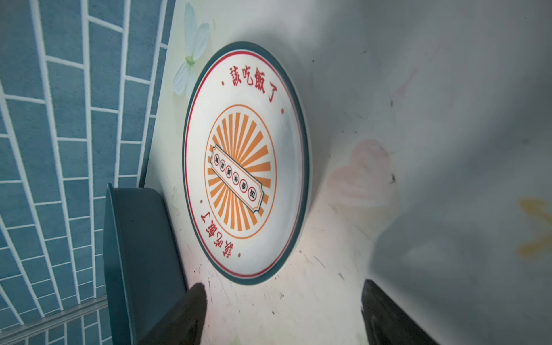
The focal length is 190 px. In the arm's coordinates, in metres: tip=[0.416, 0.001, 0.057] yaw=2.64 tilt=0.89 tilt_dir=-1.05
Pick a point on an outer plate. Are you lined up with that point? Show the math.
Outer plate: at (246, 168)
Where the gripper would land if lowered vertically: (326, 263)
Gap right in the image ≈ -0.076 m
Gap up in the image ≈ 0.058 m
Image right, in the arm's axes = (cos(yaw), sin(yaw)) = (cos(2.64), sin(2.64)) = (-0.877, 0.481)
Image up, in the arm's axes = (-sin(yaw), cos(yaw)) = (-0.481, -0.877)
Move = gap right · image right + gap up · image up = -0.076 · (-0.877, 0.481) + 0.058 · (-0.481, -0.877) = (0.039, -0.087) m
New position = tip + move = (0.416, 0.001) + (0.039, -0.087) = (0.455, -0.086) m
Distance to move = √(0.039² + (-0.087)²) = 0.095 m
Lined up (within 0.02 m)? 0.095 ≥ 0.02, so no
